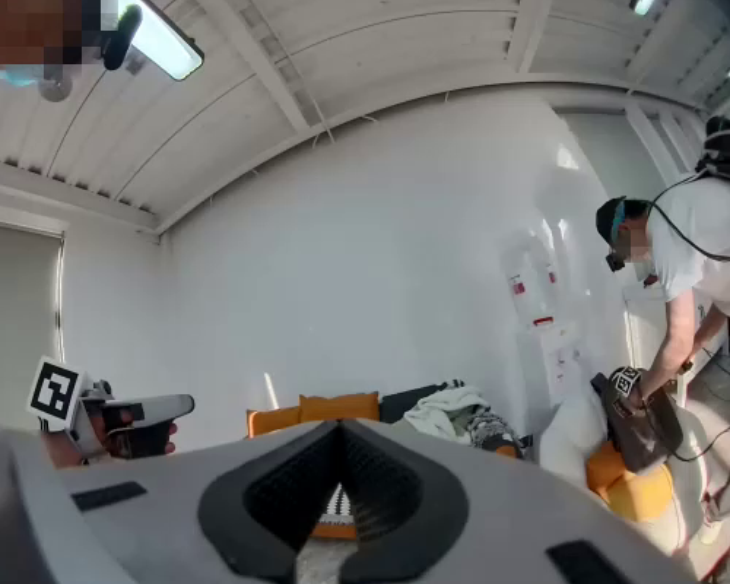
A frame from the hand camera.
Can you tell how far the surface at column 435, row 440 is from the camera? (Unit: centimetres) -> 8
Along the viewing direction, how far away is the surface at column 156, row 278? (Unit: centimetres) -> 172
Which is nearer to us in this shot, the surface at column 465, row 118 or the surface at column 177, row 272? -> surface at column 465, row 118
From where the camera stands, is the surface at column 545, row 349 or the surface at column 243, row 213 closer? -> surface at column 545, row 349
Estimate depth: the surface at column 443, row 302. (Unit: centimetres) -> 134
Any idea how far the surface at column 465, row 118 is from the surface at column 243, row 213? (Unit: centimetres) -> 200
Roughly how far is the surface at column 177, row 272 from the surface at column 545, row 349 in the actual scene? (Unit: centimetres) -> 301
